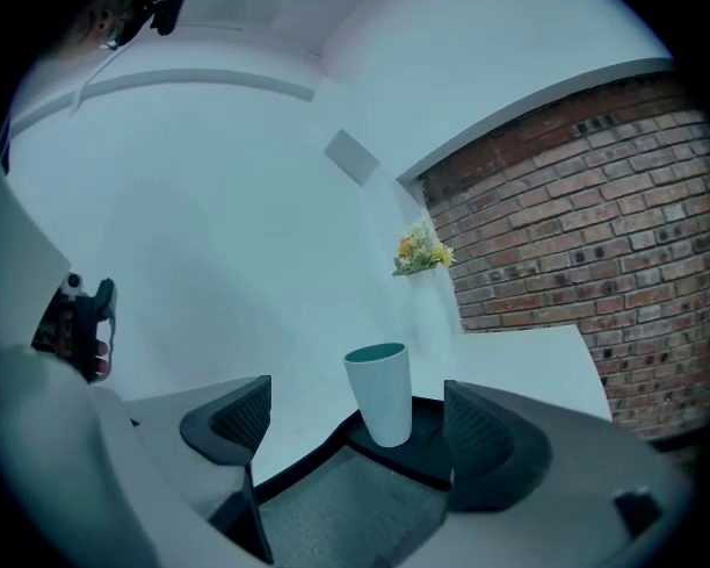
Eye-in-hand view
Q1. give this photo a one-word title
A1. gripper

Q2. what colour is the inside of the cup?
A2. dark teal green

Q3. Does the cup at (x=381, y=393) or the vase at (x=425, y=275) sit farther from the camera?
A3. the vase

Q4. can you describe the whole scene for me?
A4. a wide, fisheye view looks out past two dark-tipped gripper jaws at a pale ribbed cup standing on a black tray-like surface. behind it, a white vase holds yellow and white flowers near a plain white wall, with a red brick wall off to the right. part of another dark gripper-like device shows at the left edge.

